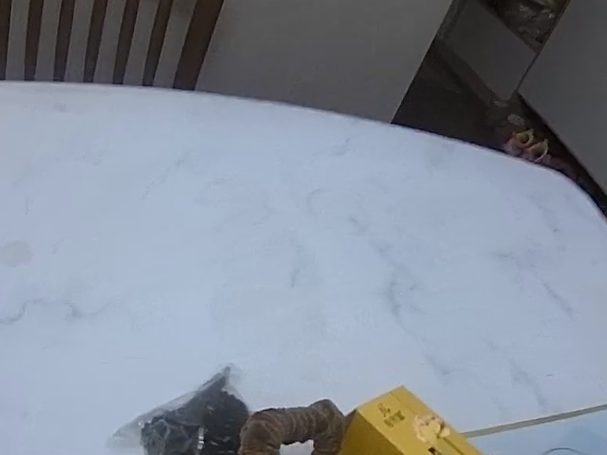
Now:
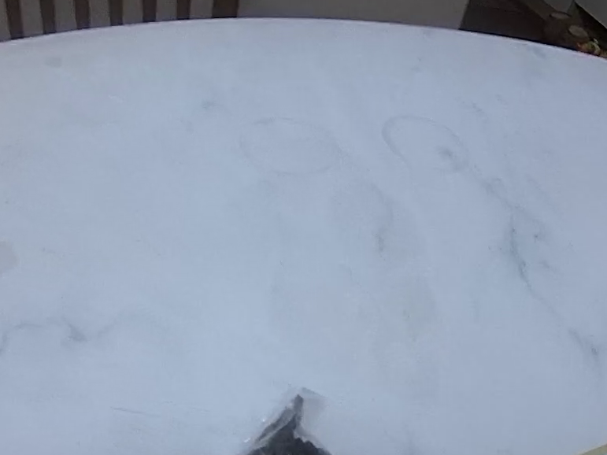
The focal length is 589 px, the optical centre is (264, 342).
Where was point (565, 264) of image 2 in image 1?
[431, 310]
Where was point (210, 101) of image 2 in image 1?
[180, 158]
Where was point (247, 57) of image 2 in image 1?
[212, 127]
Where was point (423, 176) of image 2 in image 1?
[332, 235]
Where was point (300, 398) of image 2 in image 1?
[228, 368]
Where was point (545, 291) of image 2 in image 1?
[411, 327]
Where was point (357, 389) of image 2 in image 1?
[265, 373]
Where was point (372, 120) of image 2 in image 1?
[300, 189]
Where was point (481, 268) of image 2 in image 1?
[364, 305]
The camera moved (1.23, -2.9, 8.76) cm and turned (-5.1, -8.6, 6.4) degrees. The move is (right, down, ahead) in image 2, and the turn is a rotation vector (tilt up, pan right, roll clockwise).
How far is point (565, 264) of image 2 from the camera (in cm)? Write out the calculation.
In image 1: (431, 310)
Lens distortion: too large to triangulate
Estimated depth ≈ 24.3 cm
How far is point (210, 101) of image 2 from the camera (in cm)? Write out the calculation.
In image 1: (180, 158)
Lens distortion: too large to triangulate
Estimated depth ≈ 27.2 cm
